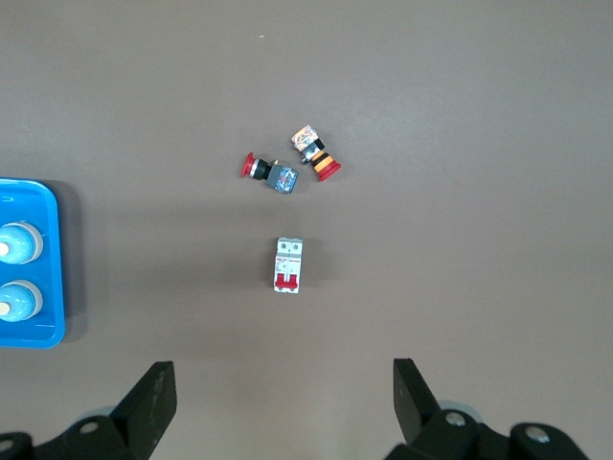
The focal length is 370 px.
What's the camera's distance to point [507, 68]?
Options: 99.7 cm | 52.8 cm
52.8 cm

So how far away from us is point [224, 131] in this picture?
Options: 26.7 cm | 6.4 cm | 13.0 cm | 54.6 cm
54.6 cm

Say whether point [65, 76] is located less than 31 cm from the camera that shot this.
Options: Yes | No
No

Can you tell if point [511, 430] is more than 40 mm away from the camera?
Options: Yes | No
Yes

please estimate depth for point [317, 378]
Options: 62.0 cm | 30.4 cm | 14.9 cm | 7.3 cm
62.0 cm

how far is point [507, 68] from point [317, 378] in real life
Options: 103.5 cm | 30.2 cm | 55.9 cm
55.9 cm

